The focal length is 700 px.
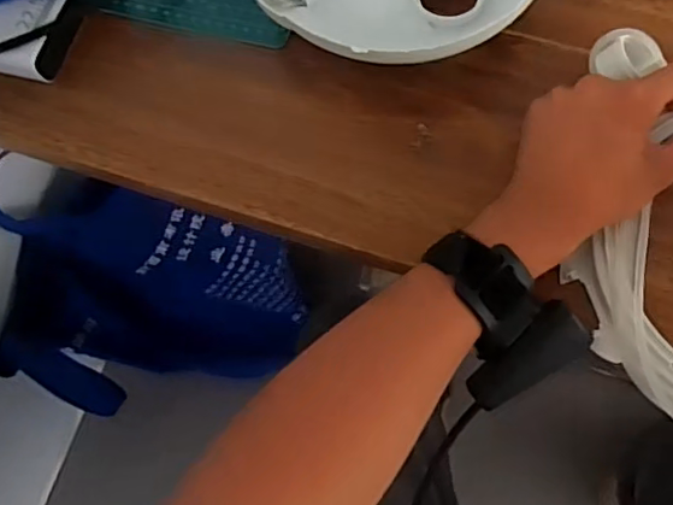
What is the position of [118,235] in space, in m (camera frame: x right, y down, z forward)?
(-0.268, -0.028, 0.927)

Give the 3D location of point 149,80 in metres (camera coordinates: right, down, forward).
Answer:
(-0.125, -0.119, 0.483)

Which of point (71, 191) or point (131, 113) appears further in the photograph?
point (71, 191)

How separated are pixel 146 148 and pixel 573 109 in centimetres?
27.4

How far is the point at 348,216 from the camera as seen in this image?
43.8 centimetres

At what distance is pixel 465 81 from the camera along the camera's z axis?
444 millimetres

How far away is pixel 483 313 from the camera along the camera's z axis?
351 millimetres

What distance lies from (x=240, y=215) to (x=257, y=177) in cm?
2.6

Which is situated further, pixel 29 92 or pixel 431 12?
pixel 29 92

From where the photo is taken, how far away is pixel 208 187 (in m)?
0.455

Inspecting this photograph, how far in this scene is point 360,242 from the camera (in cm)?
43.2

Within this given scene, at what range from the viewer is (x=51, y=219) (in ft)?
2.819

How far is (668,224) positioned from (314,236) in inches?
8.52

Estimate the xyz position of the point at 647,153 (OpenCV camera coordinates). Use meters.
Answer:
(0.173, -0.055, 0.367)

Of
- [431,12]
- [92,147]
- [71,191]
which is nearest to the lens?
[431,12]

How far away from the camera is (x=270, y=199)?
451mm

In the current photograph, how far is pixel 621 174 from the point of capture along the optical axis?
1.198ft

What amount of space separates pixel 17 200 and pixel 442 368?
1.907 feet

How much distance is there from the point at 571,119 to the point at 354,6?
16.0cm

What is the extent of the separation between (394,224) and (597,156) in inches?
5.11

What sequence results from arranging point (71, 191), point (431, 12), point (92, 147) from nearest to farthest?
point (431, 12)
point (92, 147)
point (71, 191)

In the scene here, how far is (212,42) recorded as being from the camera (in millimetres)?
481

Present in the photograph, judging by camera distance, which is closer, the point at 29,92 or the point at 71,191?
the point at 29,92
